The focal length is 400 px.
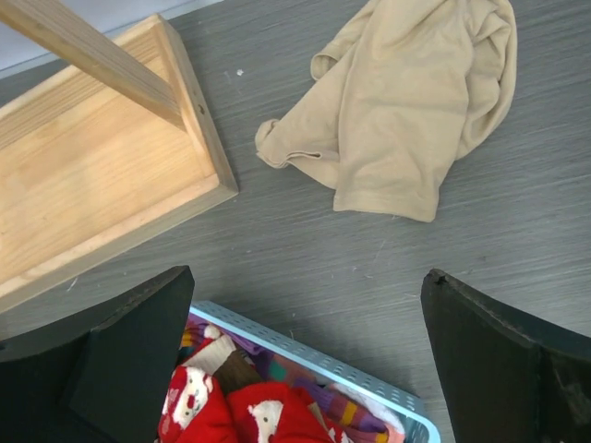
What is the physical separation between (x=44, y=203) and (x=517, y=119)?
1.982 ft

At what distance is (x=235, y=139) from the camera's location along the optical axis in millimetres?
496

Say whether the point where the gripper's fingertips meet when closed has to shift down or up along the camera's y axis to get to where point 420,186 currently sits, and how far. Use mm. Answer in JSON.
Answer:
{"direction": "up", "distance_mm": 55}

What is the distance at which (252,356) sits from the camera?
0.399m

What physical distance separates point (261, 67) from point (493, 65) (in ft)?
0.869

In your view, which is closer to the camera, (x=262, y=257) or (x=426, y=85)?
(x=426, y=85)

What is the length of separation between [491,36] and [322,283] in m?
0.302

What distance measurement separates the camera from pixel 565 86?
40.0cm

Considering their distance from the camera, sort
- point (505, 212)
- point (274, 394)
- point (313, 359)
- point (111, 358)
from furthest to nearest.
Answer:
point (505, 212) > point (313, 359) > point (274, 394) > point (111, 358)

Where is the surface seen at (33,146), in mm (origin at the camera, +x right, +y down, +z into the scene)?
(-370, -107, 577)

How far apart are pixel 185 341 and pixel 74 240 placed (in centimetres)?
24.3

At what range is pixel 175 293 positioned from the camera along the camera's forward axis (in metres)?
0.134

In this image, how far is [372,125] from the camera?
15.53 inches

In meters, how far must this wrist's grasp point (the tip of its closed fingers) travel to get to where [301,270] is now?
0.309

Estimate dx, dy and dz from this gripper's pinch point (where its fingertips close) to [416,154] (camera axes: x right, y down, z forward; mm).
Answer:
(117, -86, 241)

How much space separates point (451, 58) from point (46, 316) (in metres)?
0.588

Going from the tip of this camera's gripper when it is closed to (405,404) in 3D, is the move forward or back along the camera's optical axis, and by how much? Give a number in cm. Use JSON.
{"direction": "forward", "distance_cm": 19.9}

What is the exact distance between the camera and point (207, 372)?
0.384 meters

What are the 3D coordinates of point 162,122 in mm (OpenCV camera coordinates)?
(-172, -128, 523)

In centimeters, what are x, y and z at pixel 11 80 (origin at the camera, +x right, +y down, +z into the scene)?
(-43.1, -21.4, 62.1)

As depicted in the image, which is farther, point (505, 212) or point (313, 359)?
point (505, 212)

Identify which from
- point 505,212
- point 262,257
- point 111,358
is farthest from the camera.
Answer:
point 262,257

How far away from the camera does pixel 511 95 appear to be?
377mm

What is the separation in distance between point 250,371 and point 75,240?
1.069ft

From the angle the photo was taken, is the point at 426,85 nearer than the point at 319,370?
No

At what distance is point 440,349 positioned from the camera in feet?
0.414

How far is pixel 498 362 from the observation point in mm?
87
